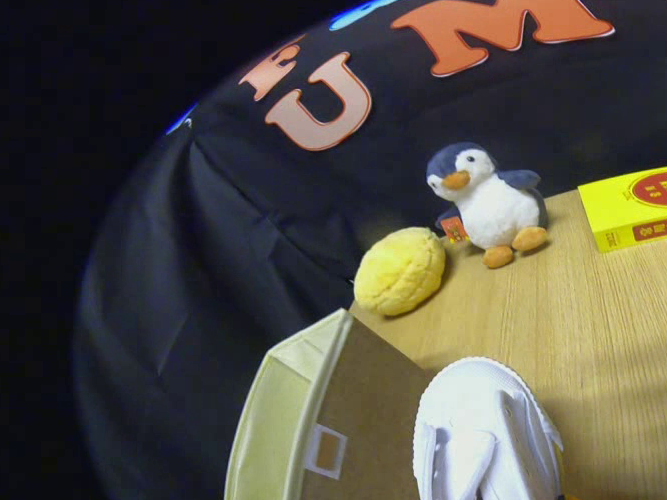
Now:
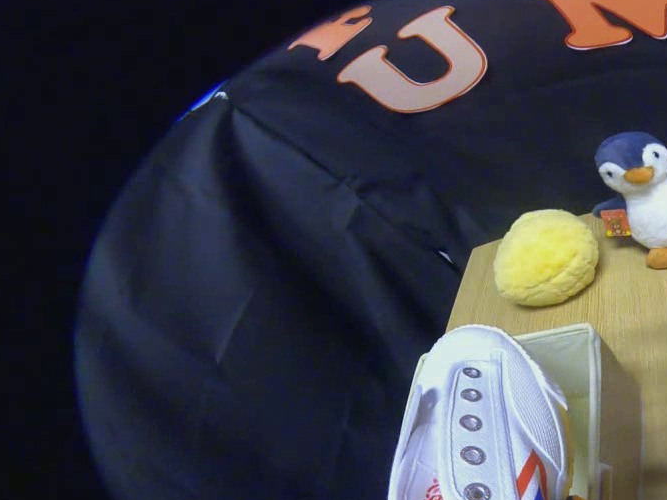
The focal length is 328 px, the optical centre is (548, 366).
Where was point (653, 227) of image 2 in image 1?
[478, 227]
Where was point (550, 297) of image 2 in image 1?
[396, 304]
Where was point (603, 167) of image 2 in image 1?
[429, 179]
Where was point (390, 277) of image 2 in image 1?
[306, 304]
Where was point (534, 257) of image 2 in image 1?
[375, 268]
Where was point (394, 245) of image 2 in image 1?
[308, 273]
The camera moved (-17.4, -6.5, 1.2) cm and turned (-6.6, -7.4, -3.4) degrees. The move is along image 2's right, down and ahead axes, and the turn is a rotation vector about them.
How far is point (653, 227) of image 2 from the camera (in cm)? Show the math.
Same point in image 1: (478, 227)
Lens distortion: too large to triangulate
Depth by eye ≈ 39.8 cm
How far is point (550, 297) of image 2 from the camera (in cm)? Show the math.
Same point in image 1: (396, 304)
Lens distortion: too large to triangulate
Depth by eye ≈ 46.8 cm
